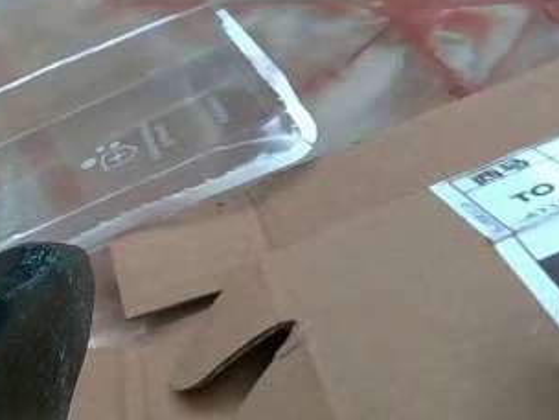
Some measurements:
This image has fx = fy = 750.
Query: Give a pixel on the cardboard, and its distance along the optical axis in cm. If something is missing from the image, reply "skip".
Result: (420, 384), 11.5 cm
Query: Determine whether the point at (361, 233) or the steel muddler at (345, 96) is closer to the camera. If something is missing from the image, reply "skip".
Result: skip
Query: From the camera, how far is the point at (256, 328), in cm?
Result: 13.9 cm
